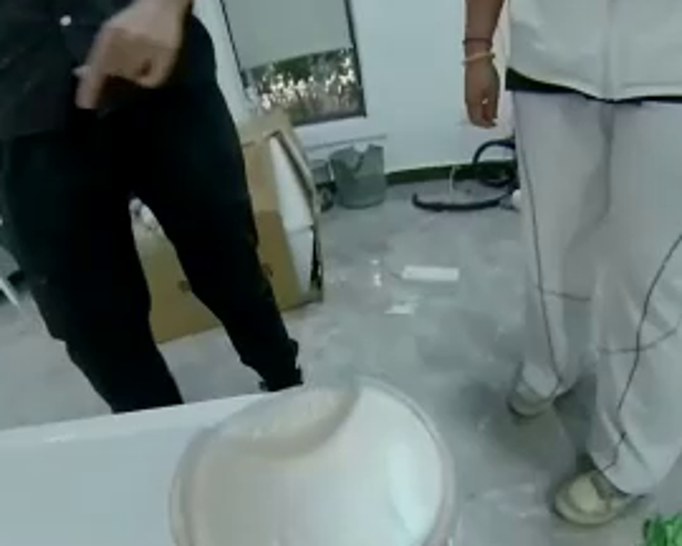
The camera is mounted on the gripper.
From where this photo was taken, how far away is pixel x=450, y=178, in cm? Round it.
243 centimetres.
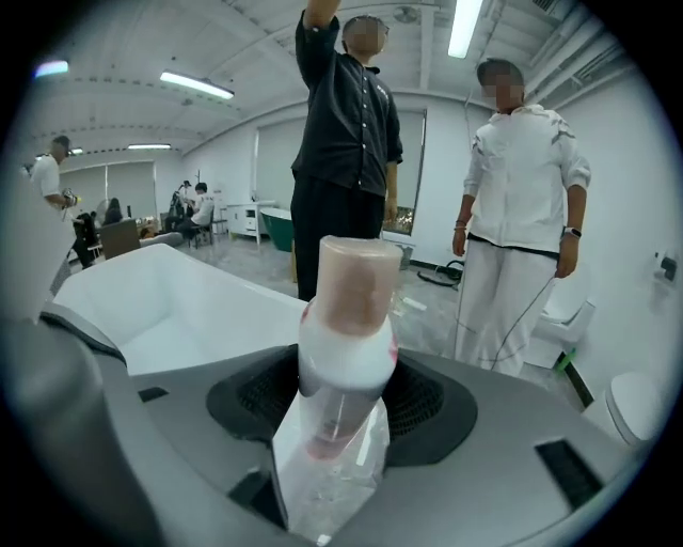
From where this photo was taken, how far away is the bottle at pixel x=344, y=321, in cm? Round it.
6 centimetres.
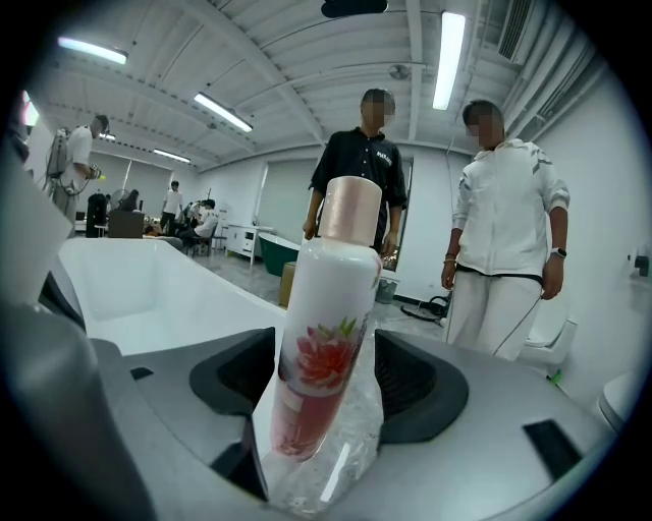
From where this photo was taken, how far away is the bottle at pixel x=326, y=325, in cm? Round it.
7 centimetres.
